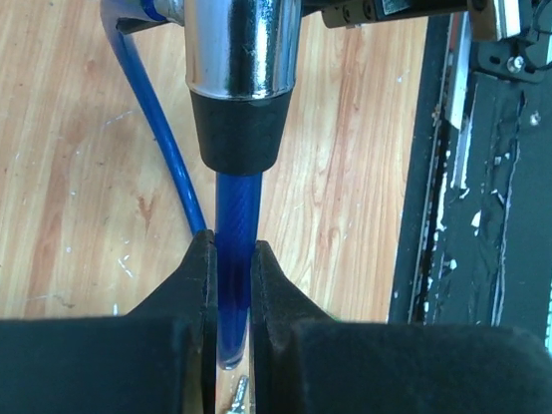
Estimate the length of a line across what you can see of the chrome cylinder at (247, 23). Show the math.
Real span ≈ 2.5 cm
Endpoints: (184, 23), (300, 23)
Apparent span = 300 − 184 = 116 px
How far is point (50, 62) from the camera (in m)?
0.31
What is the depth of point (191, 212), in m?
0.32
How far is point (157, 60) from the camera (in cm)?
32.1
